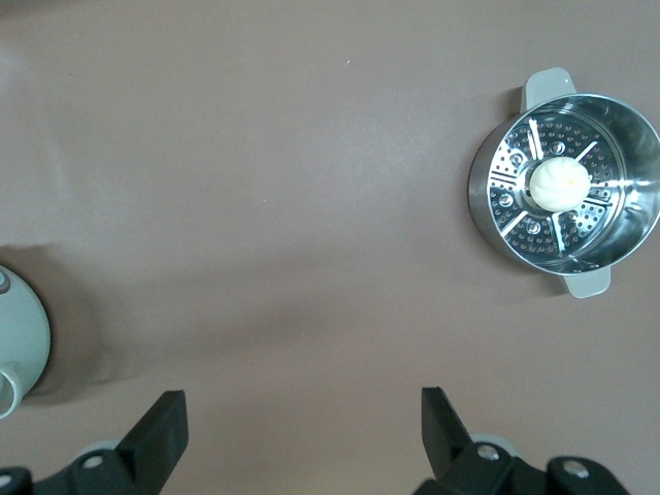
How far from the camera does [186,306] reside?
2.044 ft

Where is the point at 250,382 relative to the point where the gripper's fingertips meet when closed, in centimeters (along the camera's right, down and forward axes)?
(-12.1, 15.3, 47.3)

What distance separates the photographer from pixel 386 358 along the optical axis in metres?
0.628

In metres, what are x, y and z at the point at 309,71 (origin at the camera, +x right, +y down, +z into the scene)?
(-0.032, -0.257, 0.576)

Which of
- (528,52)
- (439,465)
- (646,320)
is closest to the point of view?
(439,465)

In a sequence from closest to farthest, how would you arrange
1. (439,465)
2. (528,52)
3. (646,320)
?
(439,465), (528,52), (646,320)

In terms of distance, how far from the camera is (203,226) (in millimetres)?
607

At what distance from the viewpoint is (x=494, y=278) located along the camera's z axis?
0.610 metres

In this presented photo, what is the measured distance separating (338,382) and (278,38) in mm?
526

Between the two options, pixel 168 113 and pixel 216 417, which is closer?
pixel 168 113

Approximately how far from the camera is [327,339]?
0.626 metres

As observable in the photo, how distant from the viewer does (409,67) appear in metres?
0.574

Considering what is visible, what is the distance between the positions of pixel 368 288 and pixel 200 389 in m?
0.316

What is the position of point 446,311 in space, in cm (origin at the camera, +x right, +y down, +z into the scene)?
(17.6, 9.7, 61.8)

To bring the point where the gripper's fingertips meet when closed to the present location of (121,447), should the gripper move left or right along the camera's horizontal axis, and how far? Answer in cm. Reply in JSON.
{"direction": "left", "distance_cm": 5.1}

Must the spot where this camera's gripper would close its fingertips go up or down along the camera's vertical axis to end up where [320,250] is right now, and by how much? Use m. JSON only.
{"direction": "up", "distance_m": 0.058}

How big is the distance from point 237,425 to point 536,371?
487 mm

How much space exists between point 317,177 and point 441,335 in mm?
311

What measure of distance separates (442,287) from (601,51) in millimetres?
408

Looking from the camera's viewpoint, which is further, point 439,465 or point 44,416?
point 44,416

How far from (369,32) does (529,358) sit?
0.550m

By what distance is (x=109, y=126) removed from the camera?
59.0cm

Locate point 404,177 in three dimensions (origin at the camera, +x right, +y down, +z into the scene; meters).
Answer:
(0.108, -0.106, 0.593)

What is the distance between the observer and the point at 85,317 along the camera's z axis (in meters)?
0.628

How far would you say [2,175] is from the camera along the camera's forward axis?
0.601 metres

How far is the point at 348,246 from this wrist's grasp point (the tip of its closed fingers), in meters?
0.449

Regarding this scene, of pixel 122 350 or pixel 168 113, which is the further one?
pixel 122 350
